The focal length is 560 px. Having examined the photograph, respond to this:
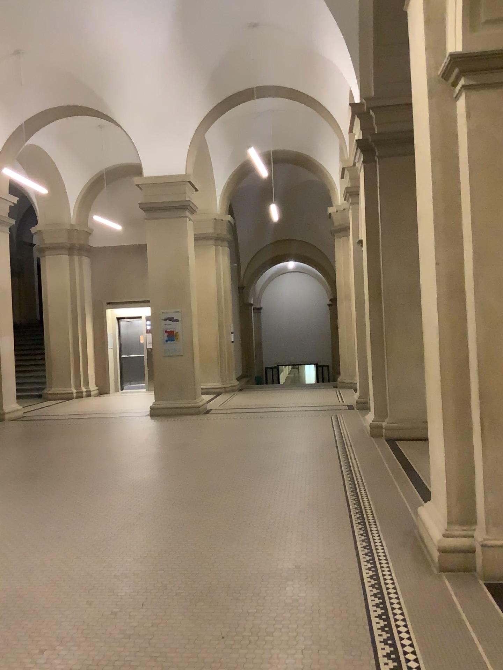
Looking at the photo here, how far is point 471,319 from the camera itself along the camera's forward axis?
352 cm

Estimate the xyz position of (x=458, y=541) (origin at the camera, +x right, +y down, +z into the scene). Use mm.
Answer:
(1320, 1360, 3527)

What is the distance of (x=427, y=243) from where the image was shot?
12.1 ft

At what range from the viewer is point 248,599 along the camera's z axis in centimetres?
323

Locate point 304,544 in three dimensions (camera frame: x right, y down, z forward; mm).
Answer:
(384, 1555, 3986)

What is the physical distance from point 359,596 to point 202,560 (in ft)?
3.74

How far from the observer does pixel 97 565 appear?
380cm

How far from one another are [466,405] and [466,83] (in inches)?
79.7

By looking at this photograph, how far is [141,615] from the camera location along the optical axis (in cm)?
312

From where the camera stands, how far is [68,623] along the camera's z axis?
3.06 metres

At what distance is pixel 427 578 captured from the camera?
338 cm

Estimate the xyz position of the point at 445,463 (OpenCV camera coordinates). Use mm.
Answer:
(1272, 885, 3627)

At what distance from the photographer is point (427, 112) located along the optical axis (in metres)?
3.68

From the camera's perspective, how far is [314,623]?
2.95 m

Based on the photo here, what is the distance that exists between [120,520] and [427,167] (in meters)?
3.64
